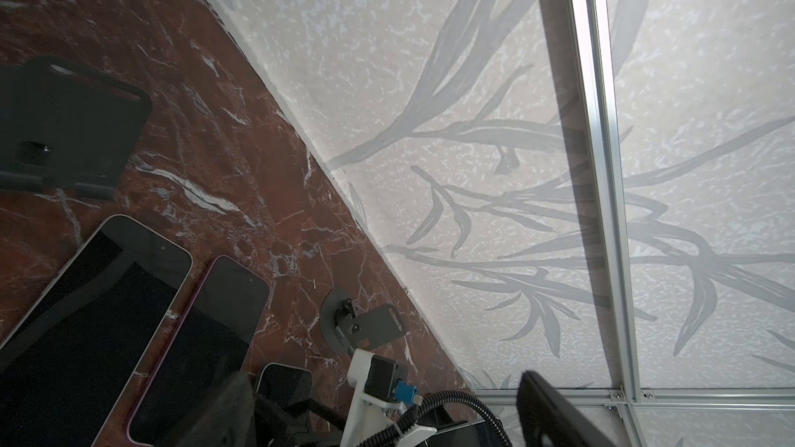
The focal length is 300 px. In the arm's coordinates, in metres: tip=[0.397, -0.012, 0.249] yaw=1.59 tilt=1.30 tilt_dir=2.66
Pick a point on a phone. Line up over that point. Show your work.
Phone: at (33, 407)
Going straight down, the gripper lands at: (67, 405)
Offset right in the picture ~ -0.015 m
Offset up in the picture ~ -0.001 m
Picture right, in the arm's axes = (cos(yaw), sin(yaw)) = (cos(1.59), sin(1.59)) = (-0.019, 1.000)
Picture up, in the arm's axes = (-sin(yaw), cos(yaw)) = (-1.000, -0.019)
Move = offset right * picture right + offset up * picture up = -0.015 * (-0.019, 1.000) + (-0.001) * (-1.000, -0.019) = (0.001, -0.015) m
New position = tip + move = (0.397, -0.012) + (0.001, -0.015) = (0.398, -0.027) m
Length of the move = sqrt(0.001**2 + (-0.015)**2) = 0.015 m
Already lined up (within 0.02 m)? 0.015 < 0.02, so yes
